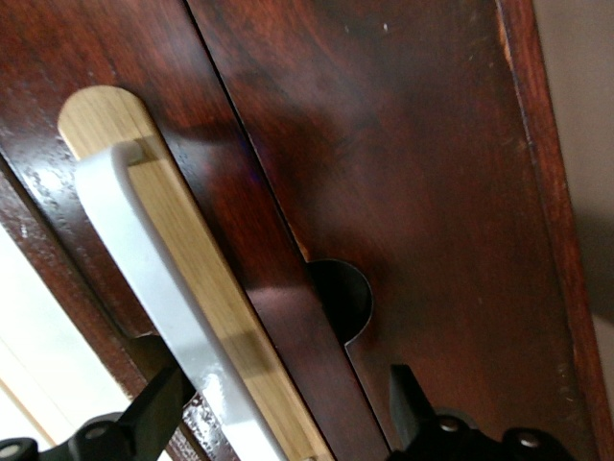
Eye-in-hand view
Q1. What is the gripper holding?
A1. The gripper doesn't appear to be holding anything; its fingers are open, with the handle between them.

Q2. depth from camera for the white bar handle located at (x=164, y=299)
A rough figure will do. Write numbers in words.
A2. twelve centimetres

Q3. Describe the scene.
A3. A tilted close-up shows dark reddish-brown, glossy wooden furniture with a dark rounded cutout at a panel's edge. A light wooden strip with a white handle is attached to it. Two black gripper fingers reach in from the bottom, and a plain beige surface is visible at the right.

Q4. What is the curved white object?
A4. It is a white handle mounted on a light wooden strip.

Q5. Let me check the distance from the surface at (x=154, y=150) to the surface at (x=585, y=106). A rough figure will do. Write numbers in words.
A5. fifteen centimetres

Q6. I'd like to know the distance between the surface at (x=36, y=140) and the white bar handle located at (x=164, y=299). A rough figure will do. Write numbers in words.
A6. eight centimetres

